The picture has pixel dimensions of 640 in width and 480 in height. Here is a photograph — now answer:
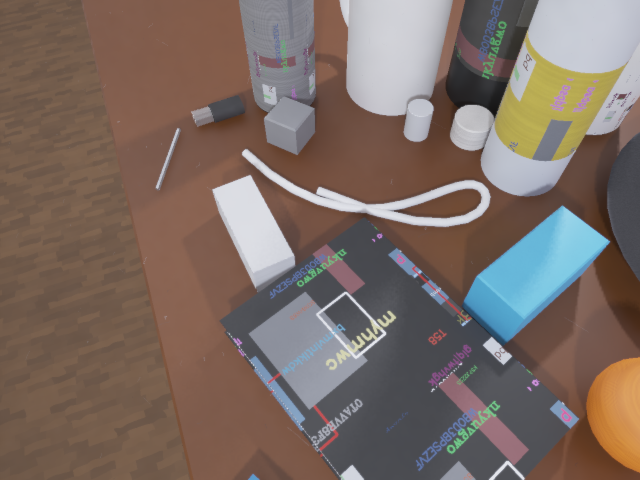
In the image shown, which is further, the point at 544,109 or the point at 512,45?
the point at 512,45

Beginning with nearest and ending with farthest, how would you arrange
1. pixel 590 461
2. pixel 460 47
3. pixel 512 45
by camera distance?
pixel 590 461 → pixel 512 45 → pixel 460 47

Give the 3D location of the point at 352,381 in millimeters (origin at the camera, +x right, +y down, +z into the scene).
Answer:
(19, 81, 298)

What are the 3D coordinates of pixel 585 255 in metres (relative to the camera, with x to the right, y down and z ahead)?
(0.159, 0.009, 0.312)

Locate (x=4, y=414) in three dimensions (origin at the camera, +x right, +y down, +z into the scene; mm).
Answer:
(-622, 344, 1025)

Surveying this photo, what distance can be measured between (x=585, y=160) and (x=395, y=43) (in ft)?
0.58

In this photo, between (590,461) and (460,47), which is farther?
(460,47)

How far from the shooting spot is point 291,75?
399mm

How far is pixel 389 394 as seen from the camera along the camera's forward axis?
0.964ft

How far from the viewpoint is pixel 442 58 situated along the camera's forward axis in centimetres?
47.5

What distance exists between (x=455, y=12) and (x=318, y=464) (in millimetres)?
433

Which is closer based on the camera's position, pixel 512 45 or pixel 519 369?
pixel 519 369

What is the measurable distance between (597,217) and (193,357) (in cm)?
30.1

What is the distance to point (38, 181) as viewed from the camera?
1338mm

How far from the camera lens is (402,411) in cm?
28.9

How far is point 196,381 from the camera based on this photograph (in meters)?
0.32

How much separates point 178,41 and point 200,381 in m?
0.33

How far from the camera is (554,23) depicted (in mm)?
284

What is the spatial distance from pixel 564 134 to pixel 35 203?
1299 millimetres

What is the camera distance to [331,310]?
32.2 cm

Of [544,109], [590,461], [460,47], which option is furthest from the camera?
[460,47]

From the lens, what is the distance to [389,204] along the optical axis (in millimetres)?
381

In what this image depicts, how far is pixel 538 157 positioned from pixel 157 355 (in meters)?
0.93
